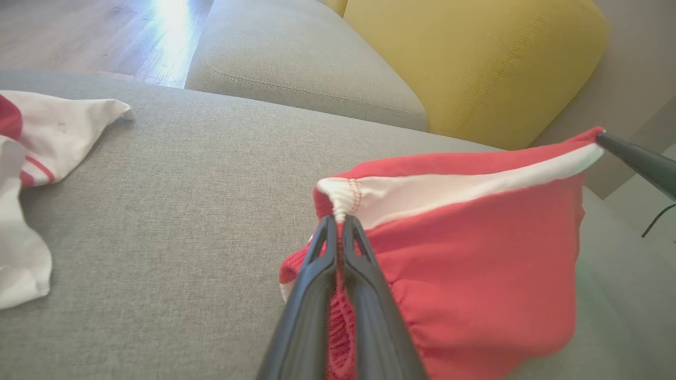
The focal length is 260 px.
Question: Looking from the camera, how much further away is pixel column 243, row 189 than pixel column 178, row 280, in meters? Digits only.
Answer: 0.063

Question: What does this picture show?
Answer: Dark grippers are holding a piece of fabric above a sofa, with another piece of fabric lying off to the left.

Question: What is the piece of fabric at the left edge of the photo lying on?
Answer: The grey sofa seat

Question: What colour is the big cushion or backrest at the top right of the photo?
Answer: Yellow

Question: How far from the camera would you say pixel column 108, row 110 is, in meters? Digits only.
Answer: 0.214

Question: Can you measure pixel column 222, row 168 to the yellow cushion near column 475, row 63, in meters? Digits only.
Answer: 0.632

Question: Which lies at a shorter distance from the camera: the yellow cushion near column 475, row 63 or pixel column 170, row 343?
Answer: pixel column 170, row 343

